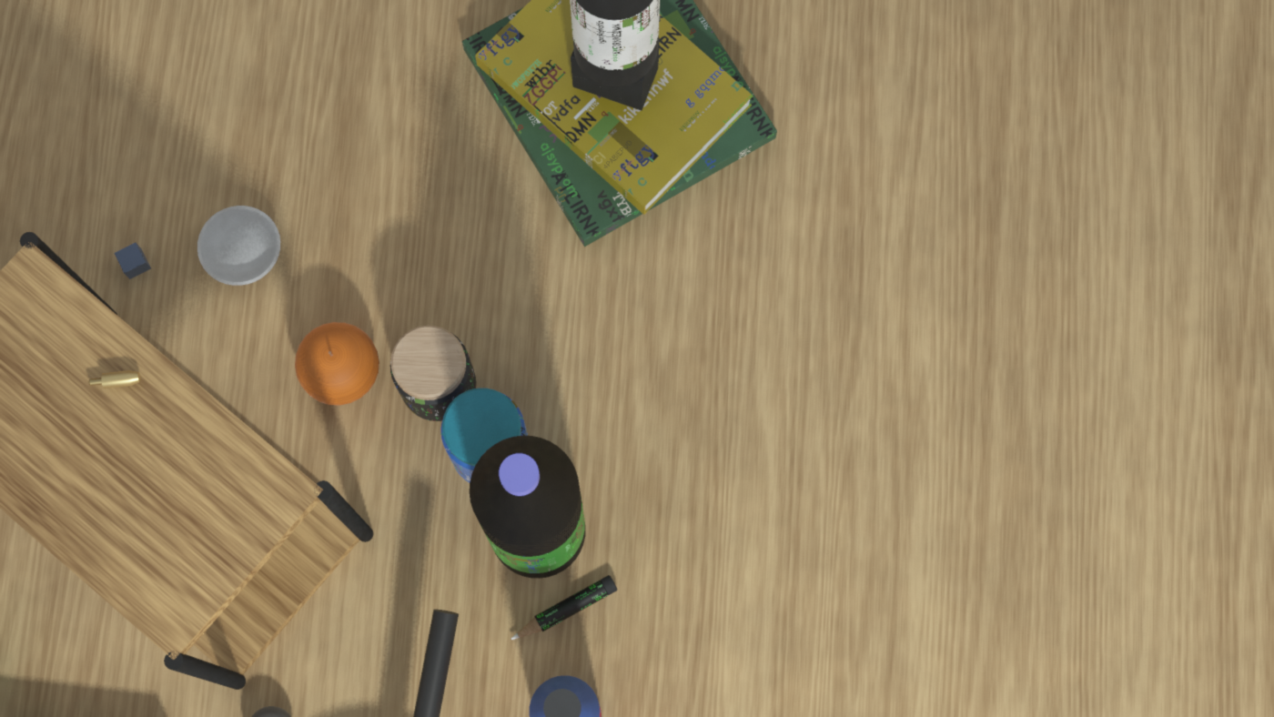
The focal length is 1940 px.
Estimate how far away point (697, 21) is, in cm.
186.5
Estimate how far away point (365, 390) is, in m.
1.764
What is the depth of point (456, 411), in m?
1.682
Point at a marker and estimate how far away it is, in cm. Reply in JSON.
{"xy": [569, 607], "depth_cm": 174.4}
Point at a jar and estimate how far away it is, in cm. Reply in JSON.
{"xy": [478, 426], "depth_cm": 167.9}
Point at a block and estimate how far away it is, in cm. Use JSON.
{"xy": [132, 260], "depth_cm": 180.9}
